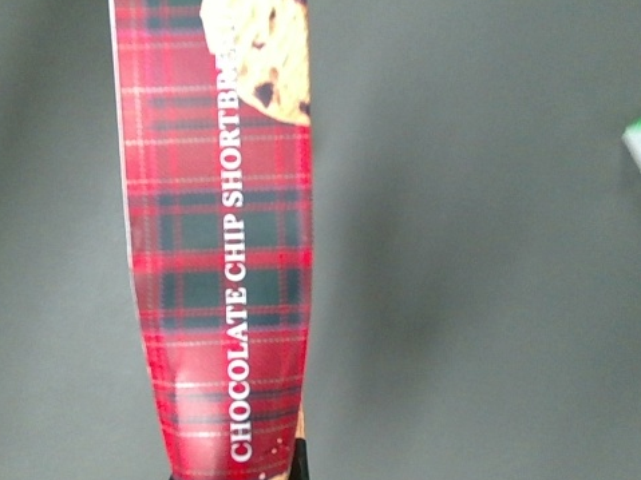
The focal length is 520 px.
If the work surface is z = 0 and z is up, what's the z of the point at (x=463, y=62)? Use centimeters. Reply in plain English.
Its height is 0.0 cm.

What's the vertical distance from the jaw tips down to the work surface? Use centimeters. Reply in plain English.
The tips are 33.1 cm up.

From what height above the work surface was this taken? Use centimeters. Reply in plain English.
It's 48.7 cm up.

